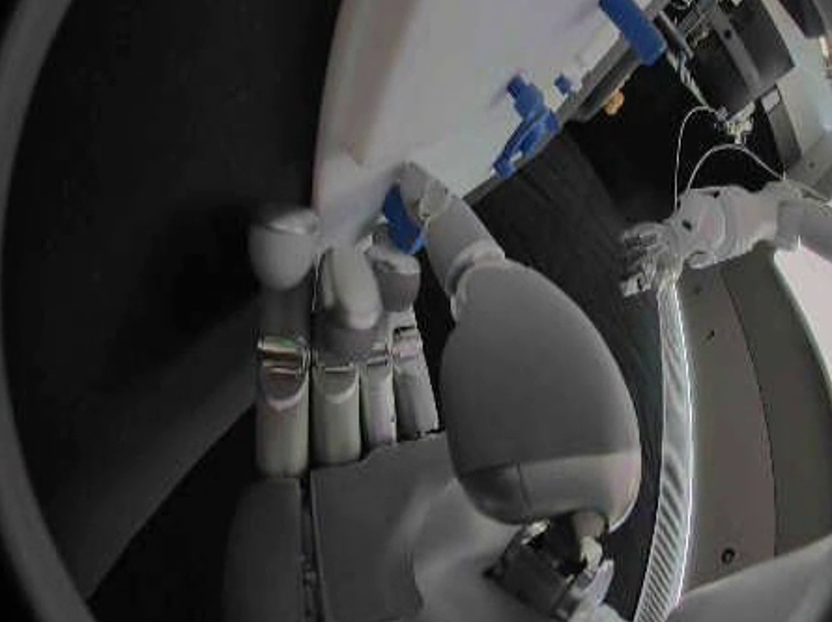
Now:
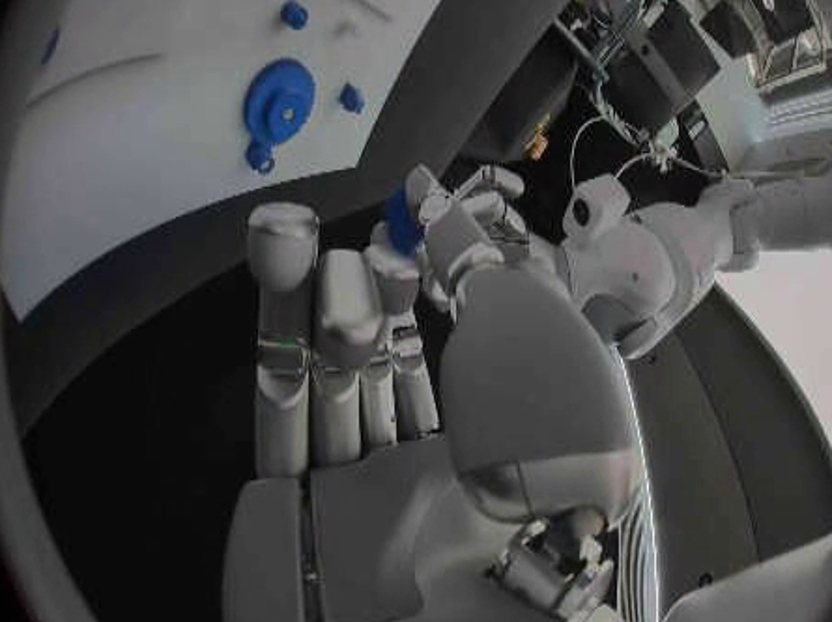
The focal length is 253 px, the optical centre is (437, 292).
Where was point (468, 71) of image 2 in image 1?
[593, 80]
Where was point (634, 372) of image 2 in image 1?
[692, 339]
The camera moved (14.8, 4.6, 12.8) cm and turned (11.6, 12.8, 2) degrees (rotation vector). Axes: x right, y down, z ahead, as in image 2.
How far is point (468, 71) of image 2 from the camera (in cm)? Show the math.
Match in image 1: (593, 80)
Lens distortion: too large to triangulate
Depth ≈ 37.0 cm
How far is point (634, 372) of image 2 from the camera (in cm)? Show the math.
Match in image 1: (692, 339)
Lens distortion: too large to triangulate
Depth ≈ 187.9 cm
